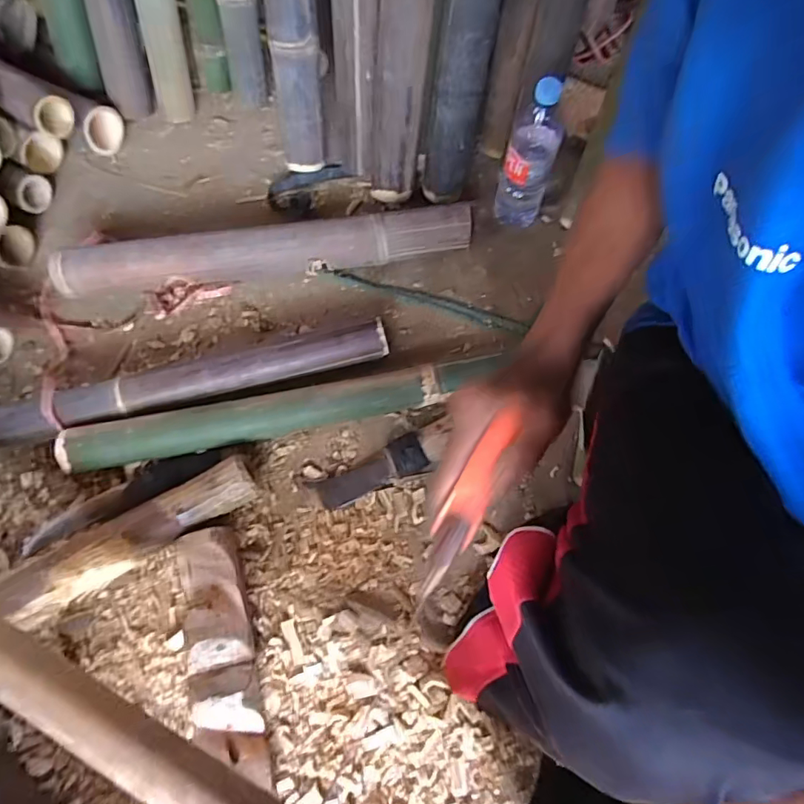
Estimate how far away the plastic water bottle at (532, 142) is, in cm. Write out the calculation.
Endpoints: (555, 76), (508, 225)
Actual size ≈ 22.7 cm
Size in pixels = √((555 - 508)² + (225 - 76)²) = 156 px
Focal length ≈ 500 px
Depth = focal length × actual size / size in pixels = 500 × 22.7 / 156 = 72.8 cm
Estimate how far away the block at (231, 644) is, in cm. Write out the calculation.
Endpoints: (209, 527), (247, 779)
Actual size ≈ 29.7 cm
Size in pixels = √((247 - 209)² + (779 - 527)²) = 255 px
Depth = focal length × actual size / size in pixels = 500 × 29.7 / 255 = 58.2 cm
